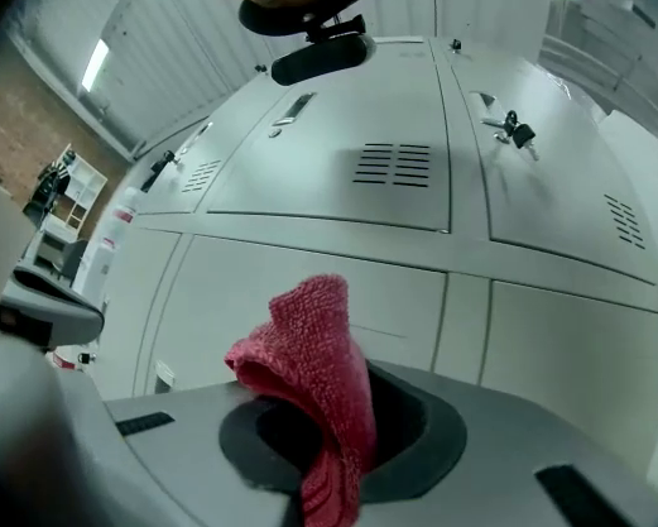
(1) Depth-wise, which is further back, point x=414, y=312 or the cloth at x=311, y=365?
Solution: point x=414, y=312
(2) Which one is more in the foreground, point x=239, y=153 or point x=422, y=118?
Solution: point x=422, y=118
(3) How far is point x=239, y=153 from the cloth at x=311, y=365? Measure in inches. Roughly is fine.
Solution: 12 in
(4) Point x=350, y=132: less than 13 in from camera? Reply YES or NO.
Solution: YES
